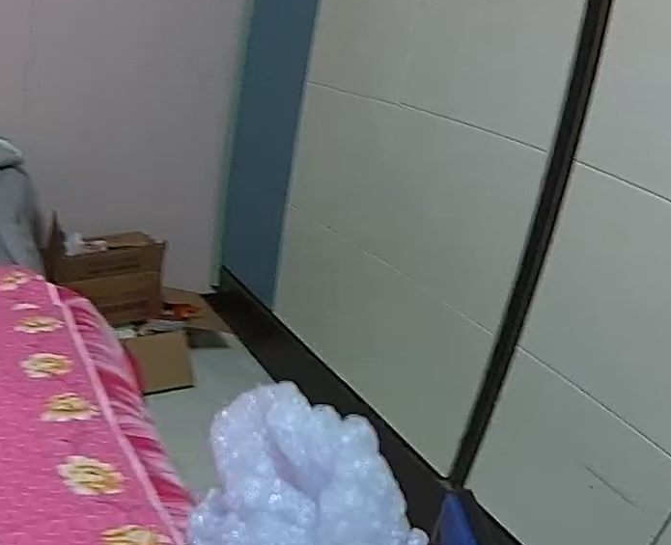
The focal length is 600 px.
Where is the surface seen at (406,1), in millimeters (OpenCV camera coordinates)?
(137, -540, 1080)

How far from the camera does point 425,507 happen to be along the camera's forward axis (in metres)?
1.138

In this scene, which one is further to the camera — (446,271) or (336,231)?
(336,231)

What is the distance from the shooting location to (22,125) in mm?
1425

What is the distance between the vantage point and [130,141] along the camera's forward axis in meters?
1.614

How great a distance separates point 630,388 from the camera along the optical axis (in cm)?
75.5

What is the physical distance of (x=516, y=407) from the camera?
0.938m

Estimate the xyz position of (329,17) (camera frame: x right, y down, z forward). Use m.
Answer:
(-0.014, -0.596, 1.293)

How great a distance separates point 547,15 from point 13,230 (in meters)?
0.965

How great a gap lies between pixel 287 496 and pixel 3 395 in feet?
1.663

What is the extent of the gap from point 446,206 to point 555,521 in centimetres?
57.5

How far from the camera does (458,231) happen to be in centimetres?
102.5

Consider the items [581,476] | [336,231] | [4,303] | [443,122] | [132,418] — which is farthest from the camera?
[336,231]

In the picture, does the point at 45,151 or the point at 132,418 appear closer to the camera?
the point at 132,418

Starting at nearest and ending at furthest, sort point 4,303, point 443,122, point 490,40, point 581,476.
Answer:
point 4,303 < point 581,476 < point 490,40 < point 443,122

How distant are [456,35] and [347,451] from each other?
3.361 ft

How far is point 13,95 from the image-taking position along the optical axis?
1.378 meters

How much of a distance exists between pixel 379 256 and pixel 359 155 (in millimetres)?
221

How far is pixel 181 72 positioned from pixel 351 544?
1.716 m

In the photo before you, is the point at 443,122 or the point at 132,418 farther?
the point at 443,122

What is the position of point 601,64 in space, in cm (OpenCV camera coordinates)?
(37.6, -31.2, 75.8)

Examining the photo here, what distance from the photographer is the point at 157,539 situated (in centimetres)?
38.5

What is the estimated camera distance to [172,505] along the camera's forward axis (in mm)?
440
